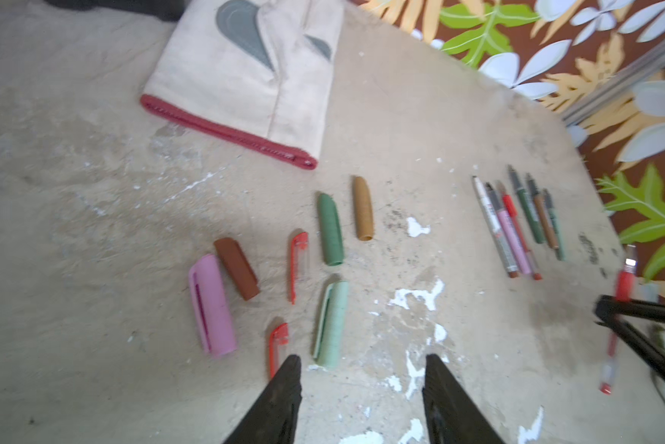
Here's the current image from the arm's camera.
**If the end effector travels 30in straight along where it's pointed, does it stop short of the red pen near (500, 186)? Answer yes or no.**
no

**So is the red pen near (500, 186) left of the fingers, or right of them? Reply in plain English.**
With respect to the fingers, the red pen near (500, 186) is located on the right.

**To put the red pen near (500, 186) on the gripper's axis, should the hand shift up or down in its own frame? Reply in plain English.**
In the gripper's frame, the vertical direction toward the red pen near (500, 186) is down.

